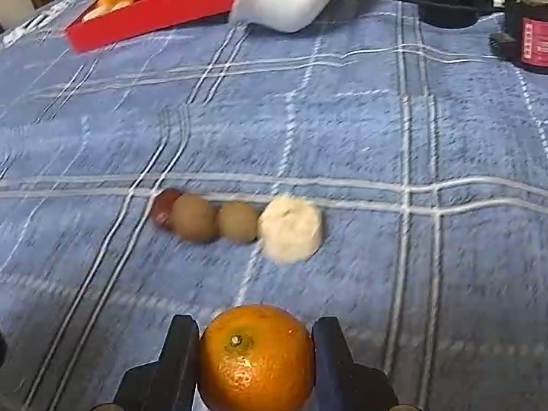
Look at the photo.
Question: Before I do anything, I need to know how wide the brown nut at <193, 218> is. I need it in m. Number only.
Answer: 0.024

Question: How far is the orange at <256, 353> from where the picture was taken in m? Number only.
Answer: 0.107

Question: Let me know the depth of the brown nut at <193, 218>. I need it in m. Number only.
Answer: 0.220

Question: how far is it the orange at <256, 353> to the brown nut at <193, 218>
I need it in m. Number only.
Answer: 0.122

